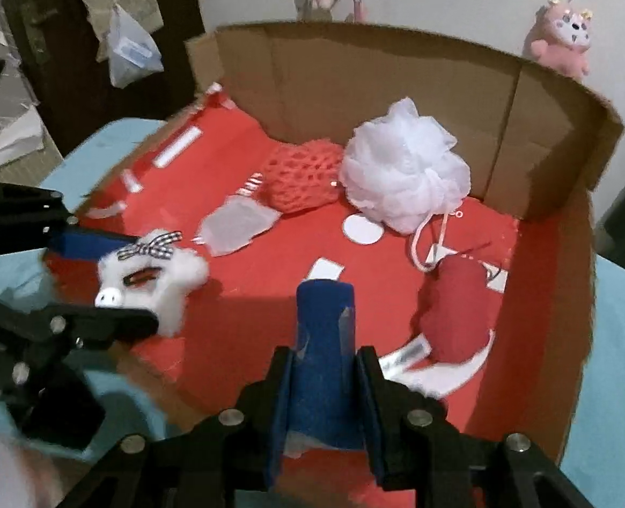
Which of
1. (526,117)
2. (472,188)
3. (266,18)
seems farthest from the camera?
(266,18)

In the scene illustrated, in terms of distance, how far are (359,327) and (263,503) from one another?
0.13 metres

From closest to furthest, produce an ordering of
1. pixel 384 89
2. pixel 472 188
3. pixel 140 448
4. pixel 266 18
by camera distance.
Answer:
1. pixel 140 448
2. pixel 384 89
3. pixel 472 188
4. pixel 266 18

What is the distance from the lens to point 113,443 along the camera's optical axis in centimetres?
17.3

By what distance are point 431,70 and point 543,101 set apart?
85 mm

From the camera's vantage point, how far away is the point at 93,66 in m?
0.87

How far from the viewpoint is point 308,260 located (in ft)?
0.80

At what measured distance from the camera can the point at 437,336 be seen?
0.18m

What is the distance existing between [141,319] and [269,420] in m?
0.09

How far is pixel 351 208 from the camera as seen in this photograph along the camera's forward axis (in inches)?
10.78

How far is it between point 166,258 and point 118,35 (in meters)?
1.16

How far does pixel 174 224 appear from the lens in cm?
28.1

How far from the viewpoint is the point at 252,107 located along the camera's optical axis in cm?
32.7

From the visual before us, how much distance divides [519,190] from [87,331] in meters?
0.30

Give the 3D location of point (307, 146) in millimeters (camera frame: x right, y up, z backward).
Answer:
(-5, 84, -248)

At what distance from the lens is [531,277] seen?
203mm

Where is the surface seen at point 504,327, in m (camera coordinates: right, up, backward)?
(0.131, -0.049, -0.195)

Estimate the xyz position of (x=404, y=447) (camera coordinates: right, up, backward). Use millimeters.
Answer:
(22, -46, -68)

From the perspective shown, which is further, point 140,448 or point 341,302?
point 341,302

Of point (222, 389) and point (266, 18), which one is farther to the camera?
point (266, 18)

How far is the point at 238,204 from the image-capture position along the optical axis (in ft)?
0.88

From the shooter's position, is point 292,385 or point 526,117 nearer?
point 292,385

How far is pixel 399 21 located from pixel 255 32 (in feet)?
2.78
